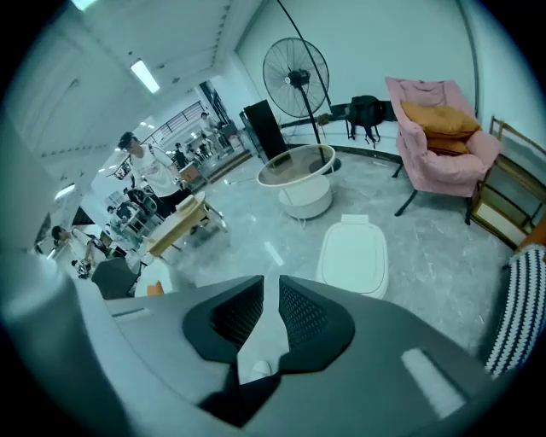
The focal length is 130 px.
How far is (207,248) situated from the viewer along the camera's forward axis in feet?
4.48

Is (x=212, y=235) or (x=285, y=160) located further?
(x=212, y=235)

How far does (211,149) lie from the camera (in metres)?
4.03

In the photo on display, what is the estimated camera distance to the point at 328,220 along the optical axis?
0.97 meters

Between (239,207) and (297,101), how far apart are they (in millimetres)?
1445

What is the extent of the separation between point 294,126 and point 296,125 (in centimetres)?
5.0

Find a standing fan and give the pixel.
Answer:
[295,64]

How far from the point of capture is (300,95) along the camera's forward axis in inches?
40.12

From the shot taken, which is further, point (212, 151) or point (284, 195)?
point (212, 151)

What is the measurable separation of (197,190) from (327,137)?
3.67 metres

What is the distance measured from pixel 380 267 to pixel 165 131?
8898 mm

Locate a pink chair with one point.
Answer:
(445, 171)

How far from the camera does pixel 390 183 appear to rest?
3.013ft

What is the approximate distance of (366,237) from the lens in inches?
14.78

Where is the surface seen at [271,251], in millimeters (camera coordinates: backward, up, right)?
(-1001, -305, -18)

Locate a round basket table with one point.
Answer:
[299, 184]

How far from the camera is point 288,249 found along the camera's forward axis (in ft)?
3.11

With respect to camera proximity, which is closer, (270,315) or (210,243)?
(270,315)

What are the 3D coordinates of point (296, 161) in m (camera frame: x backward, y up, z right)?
(-1.107, 0.469, 0.204)

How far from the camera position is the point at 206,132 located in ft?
11.47
